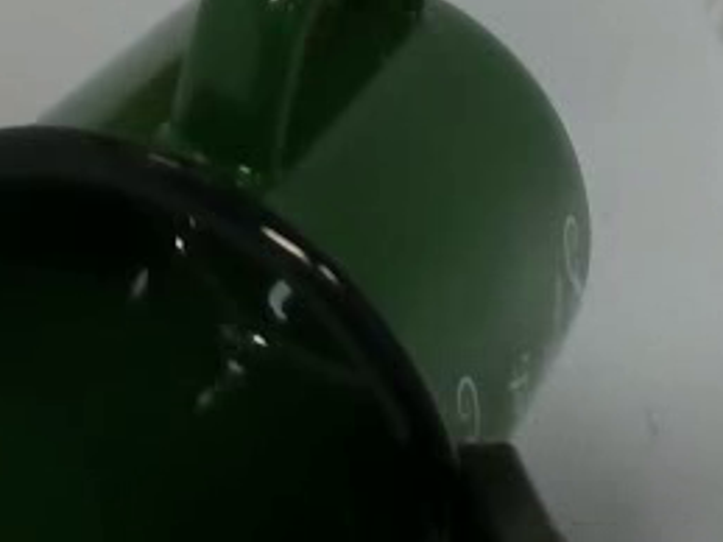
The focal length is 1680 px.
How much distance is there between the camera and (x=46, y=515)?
23.6 cm

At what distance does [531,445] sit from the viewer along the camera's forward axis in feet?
0.942

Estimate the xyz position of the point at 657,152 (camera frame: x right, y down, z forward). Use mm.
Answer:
(48, -19, 283)

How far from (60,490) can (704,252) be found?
0.365 feet

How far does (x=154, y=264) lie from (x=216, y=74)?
0.247ft

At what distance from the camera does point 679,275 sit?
0.920ft

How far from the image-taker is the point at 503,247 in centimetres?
21.5

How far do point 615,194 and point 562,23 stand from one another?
30 millimetres

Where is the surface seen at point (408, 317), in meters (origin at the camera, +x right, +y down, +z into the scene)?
(0.005, 0.005, 0.190)

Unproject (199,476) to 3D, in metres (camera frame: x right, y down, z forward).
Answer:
(-0.024, 0.030, 0.246)

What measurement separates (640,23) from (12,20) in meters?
0.123

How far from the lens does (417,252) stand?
195 millimetres

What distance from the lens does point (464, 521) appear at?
0.594ft

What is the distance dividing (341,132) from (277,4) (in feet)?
0.067

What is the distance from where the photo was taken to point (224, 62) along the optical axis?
181 mm

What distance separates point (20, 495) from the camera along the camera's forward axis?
23.5 cm

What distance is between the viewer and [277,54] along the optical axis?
0.181 meters
